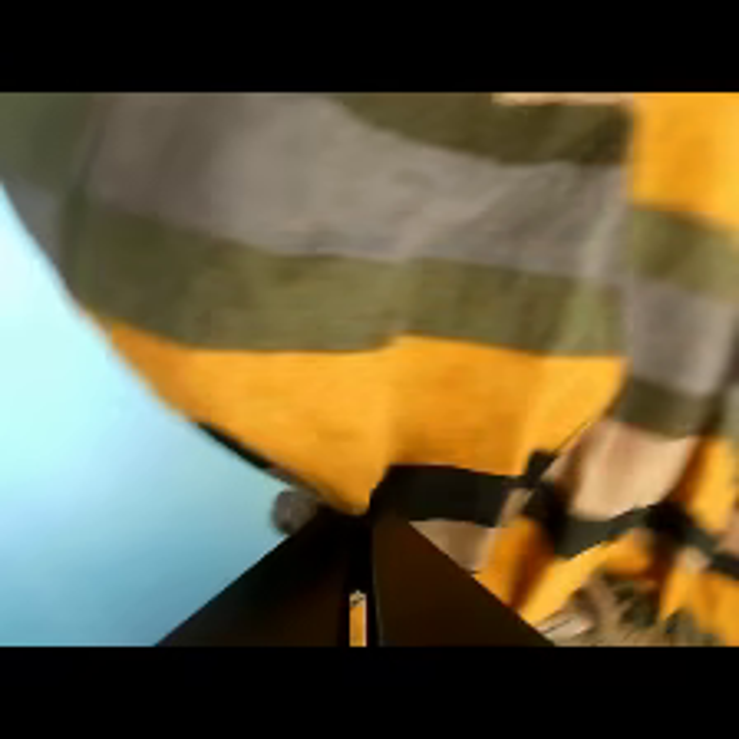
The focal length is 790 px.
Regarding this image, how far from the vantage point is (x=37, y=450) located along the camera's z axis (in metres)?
0.18

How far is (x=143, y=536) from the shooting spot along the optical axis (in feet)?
0.67

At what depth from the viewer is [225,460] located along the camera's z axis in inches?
8.42

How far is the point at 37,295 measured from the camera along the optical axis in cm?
16.5

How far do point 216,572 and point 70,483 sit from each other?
5.6cm

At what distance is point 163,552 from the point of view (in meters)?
0.21

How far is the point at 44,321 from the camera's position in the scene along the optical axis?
168 mm

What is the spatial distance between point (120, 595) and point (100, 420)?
2.03 inches

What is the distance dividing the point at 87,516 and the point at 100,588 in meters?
0.02

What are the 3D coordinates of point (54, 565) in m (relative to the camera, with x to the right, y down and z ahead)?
(-0.071, 0.045, 0.192)

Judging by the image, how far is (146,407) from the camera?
0.19 metres

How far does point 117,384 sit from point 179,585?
0.215 ft

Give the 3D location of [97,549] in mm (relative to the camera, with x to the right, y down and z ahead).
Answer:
(-62, 42, 198)

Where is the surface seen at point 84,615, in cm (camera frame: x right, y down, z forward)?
(-6.7, 6.0, 20.2)

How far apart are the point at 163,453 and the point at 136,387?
2.1 cm

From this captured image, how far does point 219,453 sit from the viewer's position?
211 millimetres

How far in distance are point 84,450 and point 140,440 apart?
0.01 m

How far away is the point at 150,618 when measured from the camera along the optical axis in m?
0.22
